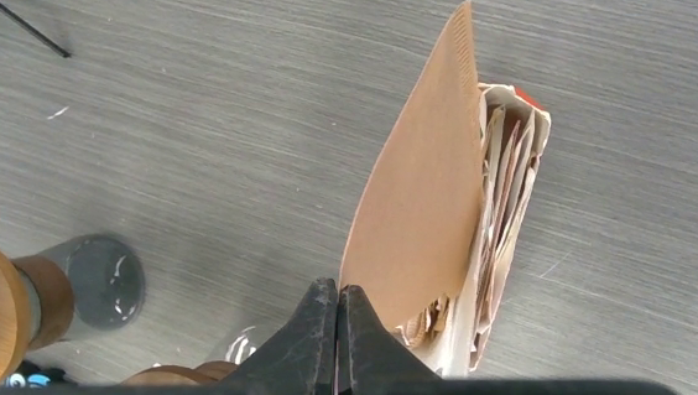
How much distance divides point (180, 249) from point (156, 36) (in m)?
0.179

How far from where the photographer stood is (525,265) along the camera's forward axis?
15.03 inches

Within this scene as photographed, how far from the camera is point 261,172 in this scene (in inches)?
16.99

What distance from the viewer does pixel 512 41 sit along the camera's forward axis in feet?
1.253

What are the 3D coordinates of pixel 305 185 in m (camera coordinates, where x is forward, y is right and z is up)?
(0.422, -0.034, 0.009)

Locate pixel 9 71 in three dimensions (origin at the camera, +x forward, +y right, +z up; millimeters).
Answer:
(492, -310, 115)

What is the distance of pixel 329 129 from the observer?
416 millimetres

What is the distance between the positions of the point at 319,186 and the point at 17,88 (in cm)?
30.1

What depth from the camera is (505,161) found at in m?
0.262

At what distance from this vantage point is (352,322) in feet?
0.350

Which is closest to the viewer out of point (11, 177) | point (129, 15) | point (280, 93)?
point (280, 93)

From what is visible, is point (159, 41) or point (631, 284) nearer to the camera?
point (631, 284)

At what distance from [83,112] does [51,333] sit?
0.200m

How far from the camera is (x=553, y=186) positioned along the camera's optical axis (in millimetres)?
376

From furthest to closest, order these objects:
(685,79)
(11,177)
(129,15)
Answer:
(11,177), (129,15), (685,79)

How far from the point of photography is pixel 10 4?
0.489 m

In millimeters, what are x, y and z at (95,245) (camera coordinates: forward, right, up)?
(467, -222, -43)

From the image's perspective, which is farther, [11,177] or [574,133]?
[11,177]

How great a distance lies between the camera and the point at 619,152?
1.199ft

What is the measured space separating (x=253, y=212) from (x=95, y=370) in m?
0.215

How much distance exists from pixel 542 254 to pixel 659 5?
0.596 ft

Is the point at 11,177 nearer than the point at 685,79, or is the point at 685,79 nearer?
the point at 685,79

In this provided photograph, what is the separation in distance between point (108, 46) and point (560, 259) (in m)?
0.405
